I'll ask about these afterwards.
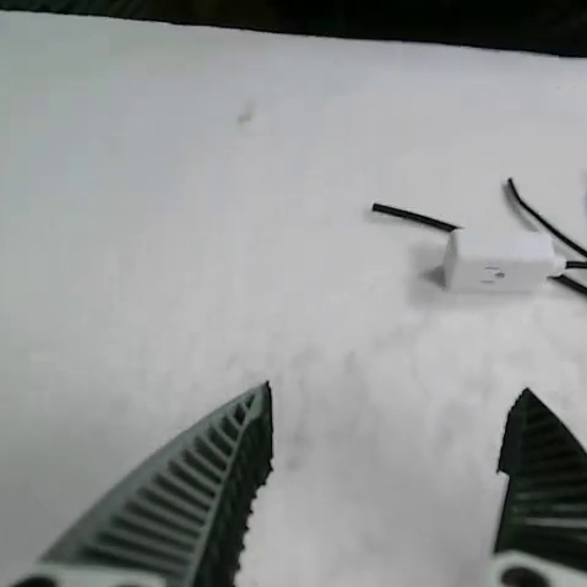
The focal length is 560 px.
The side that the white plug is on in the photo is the right.
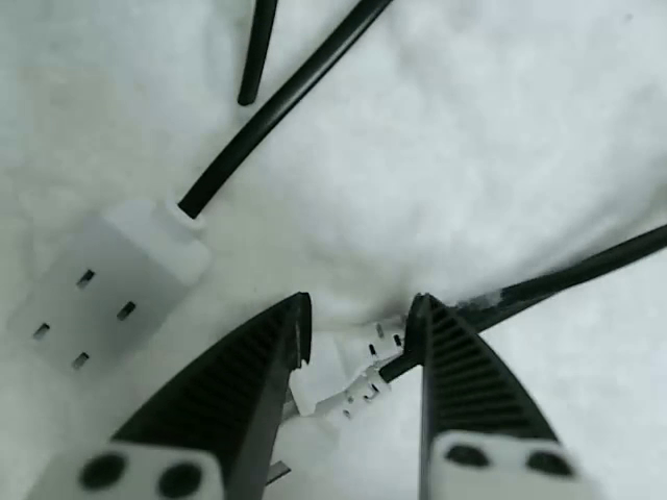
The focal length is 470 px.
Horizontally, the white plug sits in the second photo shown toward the left.
